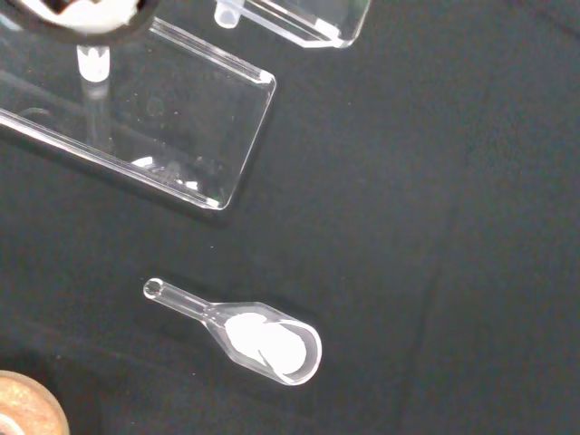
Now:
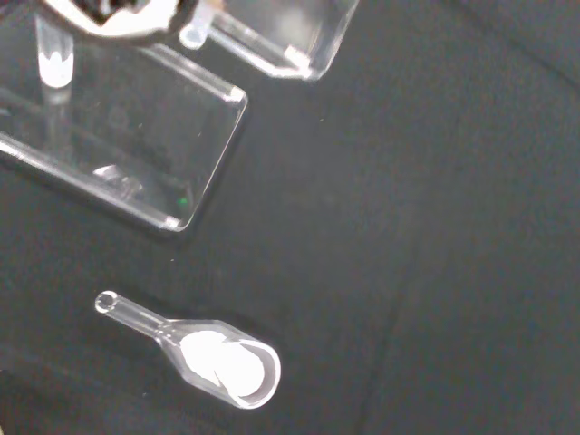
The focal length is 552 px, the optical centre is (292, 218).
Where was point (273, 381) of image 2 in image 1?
[315, 358]
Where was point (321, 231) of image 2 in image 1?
[355, 211]
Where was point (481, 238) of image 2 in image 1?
[515, 212]
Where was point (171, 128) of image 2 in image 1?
[205, 116]
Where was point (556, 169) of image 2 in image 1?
out of view
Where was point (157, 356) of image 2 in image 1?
[203, 338]
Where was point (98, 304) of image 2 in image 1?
[146, 291]
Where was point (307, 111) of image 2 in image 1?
[336, 93]
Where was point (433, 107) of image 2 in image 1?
[462, 82]
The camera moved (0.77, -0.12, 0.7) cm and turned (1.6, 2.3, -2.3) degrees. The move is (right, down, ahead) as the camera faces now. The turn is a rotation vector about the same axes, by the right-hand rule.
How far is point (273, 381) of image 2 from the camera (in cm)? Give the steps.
Same point in image 1: (315, 358)
Lens distortion: small
Corrected for the turn = (315, 358) rotated by (-1.6, -2.3, 2.3) degrees = (287, 375)
Shift in x = 287 - 273 = 14 px
Pixels from centre = 287 - 292 = -5 px
Depth = (focal length * move right - pixels from centre * move ahead) / shift = (552 * 0.77 - (-5) * 0.7) / 14 = (425.04 - (-3.5)) / 14 = 428.54 / 14 = 30.6 cm
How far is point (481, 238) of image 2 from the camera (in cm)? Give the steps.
Same point in image 1: (515, 212)
Lens distortion: small
Corrected for the turn = (515, 212) rotated by (-1.6, -2.3, 2.3) degrees = (489, 236)
Shift in x = 489 - 481 = 8 px, too small to triangulate
Estimated depth ≈ 40.2 cm
